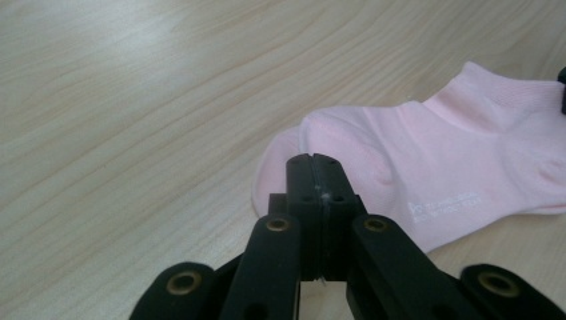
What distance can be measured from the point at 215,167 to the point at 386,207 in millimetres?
90

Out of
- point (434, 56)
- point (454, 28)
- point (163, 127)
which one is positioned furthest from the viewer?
point (454, 28)

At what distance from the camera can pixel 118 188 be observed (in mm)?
144

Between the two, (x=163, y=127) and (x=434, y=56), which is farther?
(x=434, y=56)

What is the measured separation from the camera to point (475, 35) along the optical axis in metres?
0.244

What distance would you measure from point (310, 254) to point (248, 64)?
0.148 meters

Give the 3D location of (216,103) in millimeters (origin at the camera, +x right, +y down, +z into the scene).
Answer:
(-40, -35, 176)

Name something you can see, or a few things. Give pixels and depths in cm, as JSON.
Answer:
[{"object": "pink sock", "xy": [426, 166], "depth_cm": 16.7}]

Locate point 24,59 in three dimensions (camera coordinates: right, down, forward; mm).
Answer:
(-152, -60, 170)

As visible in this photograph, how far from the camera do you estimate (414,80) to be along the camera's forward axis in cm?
20.8

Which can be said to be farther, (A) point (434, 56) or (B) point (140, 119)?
(A) point (434, 56)

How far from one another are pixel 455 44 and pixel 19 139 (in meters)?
0.301

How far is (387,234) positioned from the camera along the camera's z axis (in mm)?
68

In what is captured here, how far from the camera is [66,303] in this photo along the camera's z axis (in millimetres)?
120

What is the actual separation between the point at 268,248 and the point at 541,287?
17.2 centimetres

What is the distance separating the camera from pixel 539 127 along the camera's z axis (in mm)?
179

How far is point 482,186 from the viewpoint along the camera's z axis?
0.544 ft

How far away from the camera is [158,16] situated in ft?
0.660
